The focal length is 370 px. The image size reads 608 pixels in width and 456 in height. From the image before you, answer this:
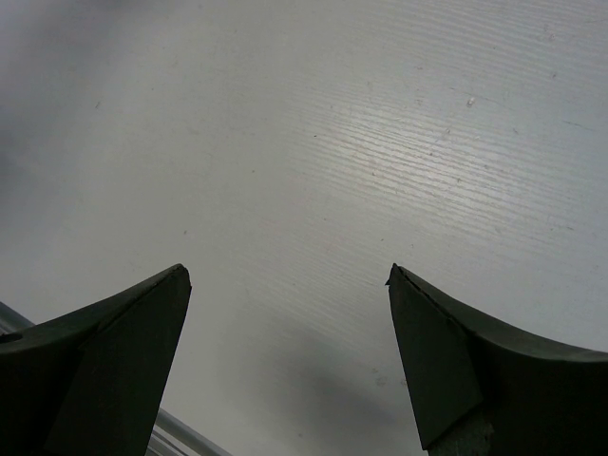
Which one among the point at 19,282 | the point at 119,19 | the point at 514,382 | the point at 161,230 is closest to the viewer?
the point at 514,382

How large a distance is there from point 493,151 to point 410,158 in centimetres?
4.8

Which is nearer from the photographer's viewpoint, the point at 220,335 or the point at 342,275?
the point at 342,275

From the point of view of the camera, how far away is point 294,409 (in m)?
0.253

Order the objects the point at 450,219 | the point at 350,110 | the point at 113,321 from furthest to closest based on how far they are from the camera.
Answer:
the point at 350,110
the point at 450,219
the point at 113,321

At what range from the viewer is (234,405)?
0.875 feet

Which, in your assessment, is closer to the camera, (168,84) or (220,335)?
(220,335)

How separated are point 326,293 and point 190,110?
176mm

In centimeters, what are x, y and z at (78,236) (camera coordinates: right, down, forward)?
(-19.5, 0.2, 31.9)

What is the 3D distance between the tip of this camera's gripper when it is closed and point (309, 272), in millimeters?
106

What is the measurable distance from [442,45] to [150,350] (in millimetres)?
240

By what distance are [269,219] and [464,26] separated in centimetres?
17.7

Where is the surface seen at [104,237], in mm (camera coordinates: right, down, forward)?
(-168, 3, 310)

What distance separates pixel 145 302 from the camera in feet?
0.357

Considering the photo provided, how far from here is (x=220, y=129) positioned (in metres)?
0.281

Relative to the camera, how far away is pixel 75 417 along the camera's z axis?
0.249 feet

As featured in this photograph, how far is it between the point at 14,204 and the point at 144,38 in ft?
0.647

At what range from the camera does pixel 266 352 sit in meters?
0.261

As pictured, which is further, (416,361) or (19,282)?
(19,282)

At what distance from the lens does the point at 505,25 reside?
0.224 m

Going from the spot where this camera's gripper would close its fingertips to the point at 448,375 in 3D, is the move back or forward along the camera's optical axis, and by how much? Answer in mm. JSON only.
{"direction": "back", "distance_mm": 60}

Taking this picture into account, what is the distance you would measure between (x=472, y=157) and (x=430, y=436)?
0.175m

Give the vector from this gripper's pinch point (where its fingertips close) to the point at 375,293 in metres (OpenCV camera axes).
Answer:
(0.052, 0.022, 0.091)

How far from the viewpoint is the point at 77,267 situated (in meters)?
0.317

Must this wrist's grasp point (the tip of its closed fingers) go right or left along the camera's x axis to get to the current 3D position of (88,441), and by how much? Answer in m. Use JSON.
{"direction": "left", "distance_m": 0.042}

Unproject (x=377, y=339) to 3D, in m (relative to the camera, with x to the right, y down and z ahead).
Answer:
(0.047, 0.068, 0.238)

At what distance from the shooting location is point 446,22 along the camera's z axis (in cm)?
23.5
